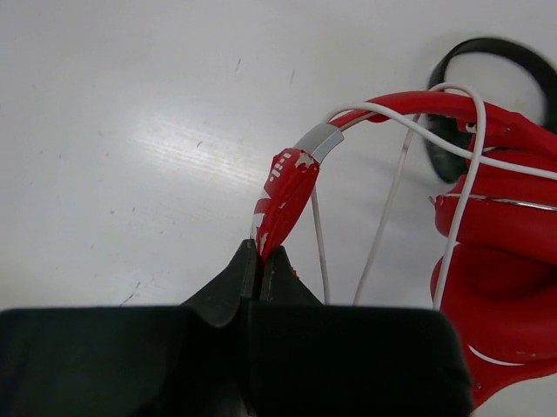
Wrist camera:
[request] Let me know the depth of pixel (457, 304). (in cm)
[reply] 18.4 centimeters
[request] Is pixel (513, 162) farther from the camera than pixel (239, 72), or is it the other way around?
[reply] Pixel (239, 72)
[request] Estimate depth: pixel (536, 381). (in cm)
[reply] 41.3 centimeters
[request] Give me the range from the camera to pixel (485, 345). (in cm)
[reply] 17.2 centimeters
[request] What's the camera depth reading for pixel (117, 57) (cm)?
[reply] 39.2 centimeters
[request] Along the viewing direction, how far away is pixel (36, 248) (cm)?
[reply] 40.7 centimeters
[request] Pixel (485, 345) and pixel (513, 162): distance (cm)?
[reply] 9.3 centimeters
